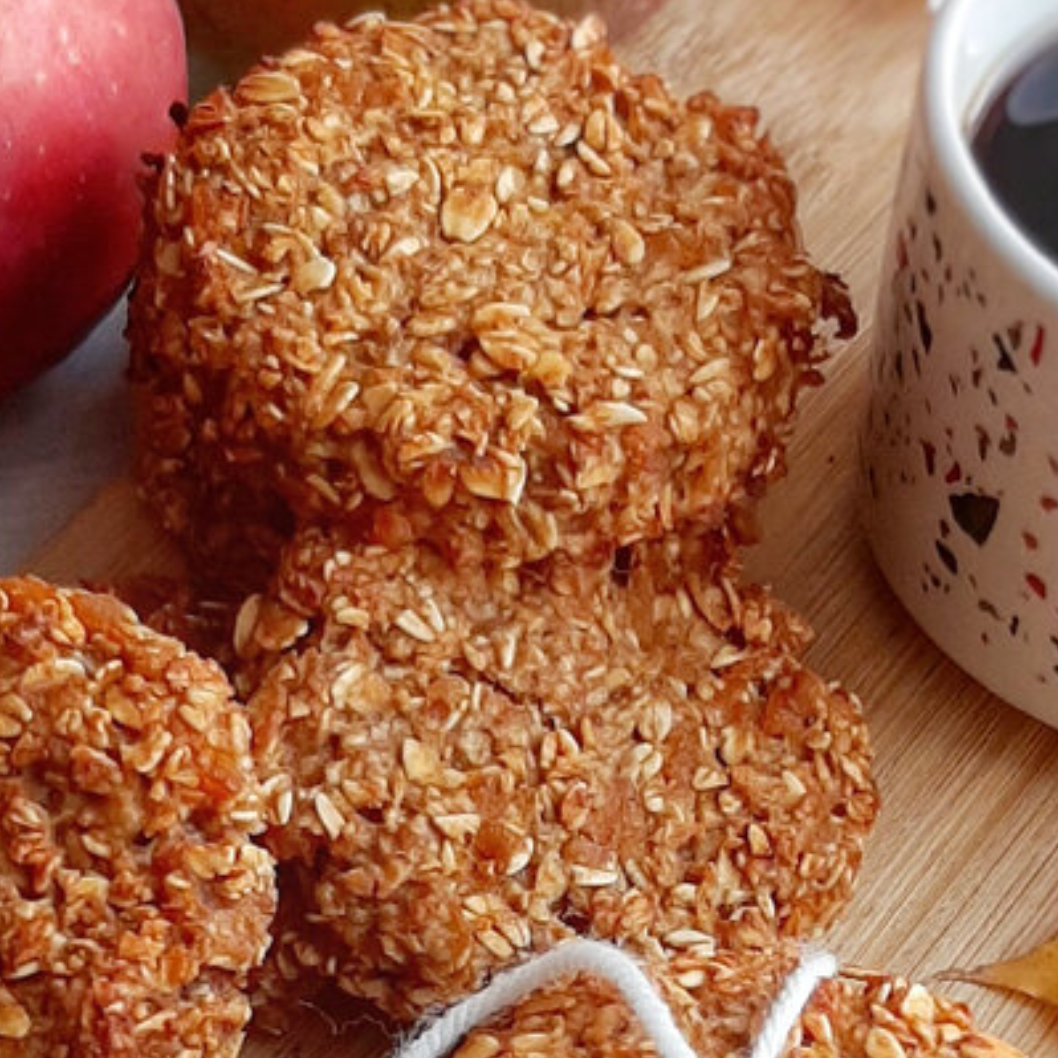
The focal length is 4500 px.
the stack of oatmeal cookie near x=494, y=502 depth from viewpoint = 41.0cm
sensor-to-point at x=1051, y=316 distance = 40.8cm
depth reading for the point at x=420, y=680 = 41.1cm
the stack of oatmeal cookie near x=494, y=502 / the point at x=353, y=141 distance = 3.8cm
depth reading for the point at x=353, y=141 = 42.0cm
camera depth of the point at x=969, y=879 = 44.0cm
3D distance between the point at x=420, y=680 and the point at x=1051, y=316 = 6.6cm
